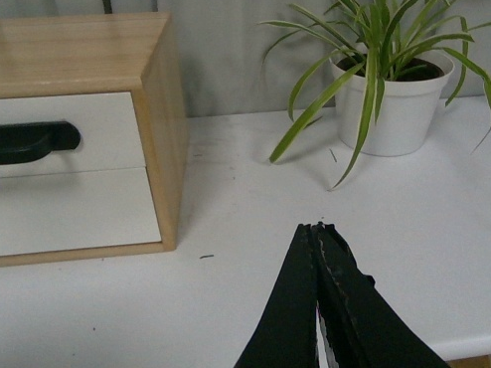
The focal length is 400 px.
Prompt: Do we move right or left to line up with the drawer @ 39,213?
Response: left

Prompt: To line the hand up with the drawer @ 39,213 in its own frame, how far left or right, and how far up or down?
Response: left by 23.5 cm, down by 19.2 cm

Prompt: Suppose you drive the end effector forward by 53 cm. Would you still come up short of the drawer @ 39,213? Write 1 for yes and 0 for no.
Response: 0

